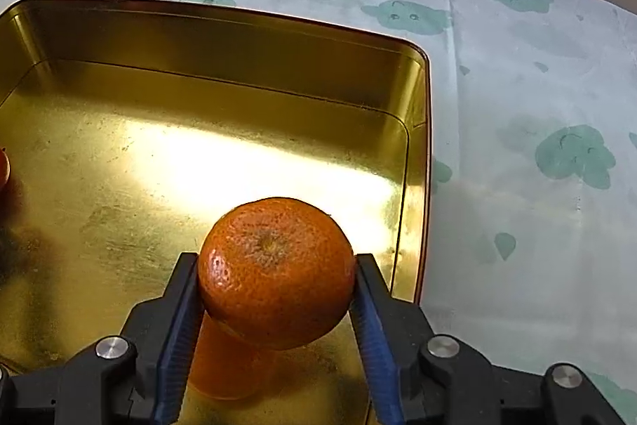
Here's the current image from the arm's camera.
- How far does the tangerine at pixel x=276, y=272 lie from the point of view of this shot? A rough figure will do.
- That's 0.10 m.
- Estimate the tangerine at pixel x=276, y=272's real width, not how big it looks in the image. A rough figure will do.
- 0.04 m or so.
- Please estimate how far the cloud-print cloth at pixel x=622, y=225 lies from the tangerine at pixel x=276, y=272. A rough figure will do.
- Close to 0.20 m.
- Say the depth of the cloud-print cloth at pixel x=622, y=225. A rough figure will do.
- About 0.18 m from the camera.
